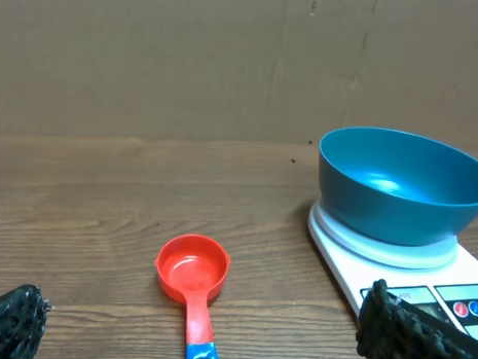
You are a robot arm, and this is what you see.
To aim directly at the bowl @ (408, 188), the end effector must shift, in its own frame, down.
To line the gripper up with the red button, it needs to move 21.9 cm right.
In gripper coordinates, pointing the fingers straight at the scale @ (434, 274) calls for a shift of 21.5 cm right and 14.1 cm down.
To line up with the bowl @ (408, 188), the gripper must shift right.
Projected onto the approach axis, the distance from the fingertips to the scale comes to 17.5 cm.
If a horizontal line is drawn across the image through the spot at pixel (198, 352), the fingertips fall above it.
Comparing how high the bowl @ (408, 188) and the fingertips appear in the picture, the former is higher.
